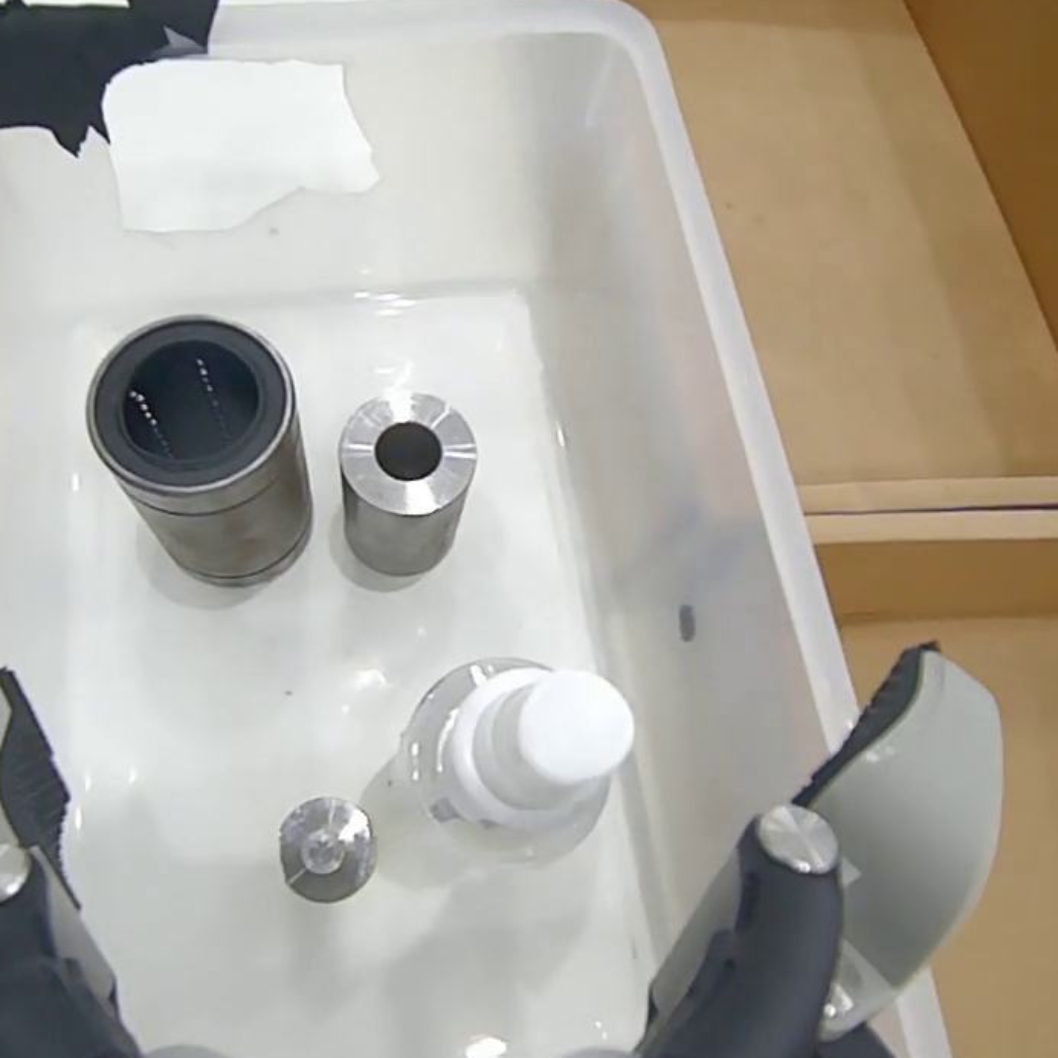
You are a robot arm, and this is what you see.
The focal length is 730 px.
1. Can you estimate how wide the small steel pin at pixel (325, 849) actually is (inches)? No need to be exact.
1
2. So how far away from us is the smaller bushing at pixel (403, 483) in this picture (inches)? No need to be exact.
8
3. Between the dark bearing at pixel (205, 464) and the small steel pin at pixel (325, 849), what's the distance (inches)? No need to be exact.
4
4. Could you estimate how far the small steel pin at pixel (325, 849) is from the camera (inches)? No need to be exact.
7
